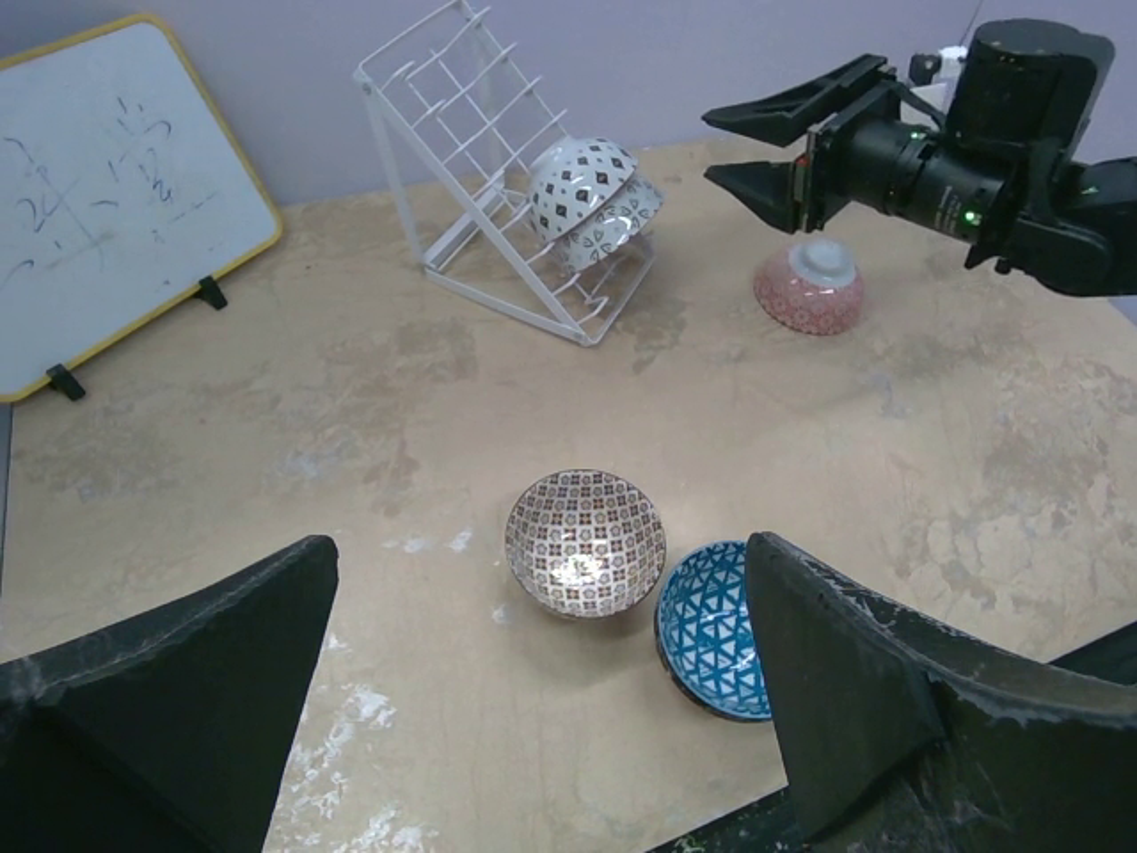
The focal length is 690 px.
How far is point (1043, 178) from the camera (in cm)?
38.0
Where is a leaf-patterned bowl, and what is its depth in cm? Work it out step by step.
Location: (636, 203)
Edge pixels: (563, 266), (656, 187)
Size in pixels = sqrt((656 - 563)^2 + (266 - 187)^2) = 122 px
Physical size ≈ 10.7 cm
Distance = focal length * physical size / size in pixels = 690 * 10.7 / 122 = 60.5 cm
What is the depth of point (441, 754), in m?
0.460
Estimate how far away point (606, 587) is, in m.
0.490
